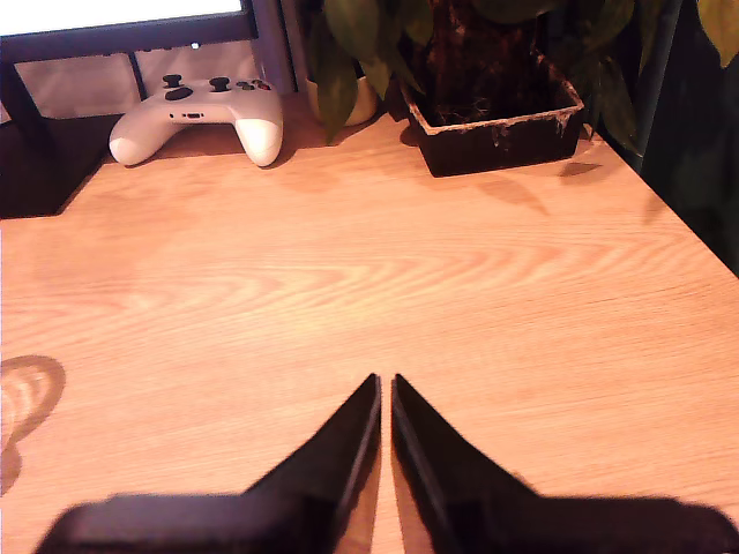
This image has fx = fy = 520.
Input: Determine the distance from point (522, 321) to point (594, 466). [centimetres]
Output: 8.8 centimetres
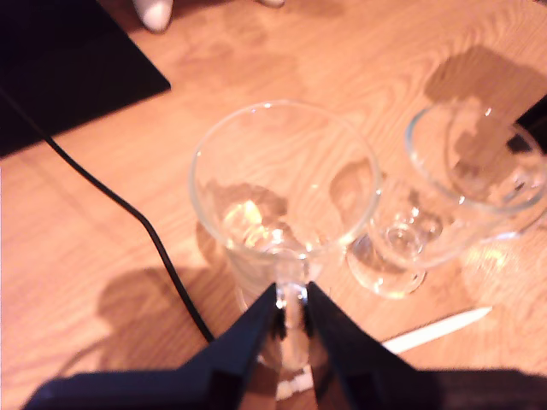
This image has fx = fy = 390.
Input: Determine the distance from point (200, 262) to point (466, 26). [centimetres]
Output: 40.3 centimetres
